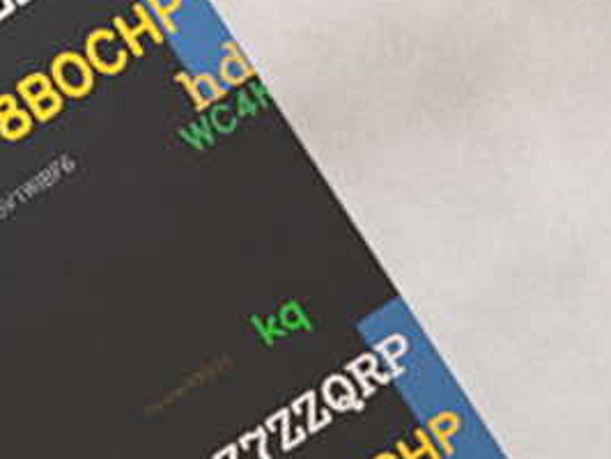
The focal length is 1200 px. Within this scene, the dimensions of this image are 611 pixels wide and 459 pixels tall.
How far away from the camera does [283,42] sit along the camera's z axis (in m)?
0.183

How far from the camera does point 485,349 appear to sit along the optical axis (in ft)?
0.647

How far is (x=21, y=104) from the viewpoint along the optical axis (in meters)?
0.142

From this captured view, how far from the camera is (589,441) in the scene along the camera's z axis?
0.203 m

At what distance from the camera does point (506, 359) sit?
198 mm

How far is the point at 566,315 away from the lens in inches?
7.83

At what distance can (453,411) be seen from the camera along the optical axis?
6.27 inches

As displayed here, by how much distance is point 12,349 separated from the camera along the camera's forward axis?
5.76 inches

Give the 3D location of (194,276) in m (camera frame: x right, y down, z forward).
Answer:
(-0.014, 0.006, 0.149)

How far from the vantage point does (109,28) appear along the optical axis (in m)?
0.143
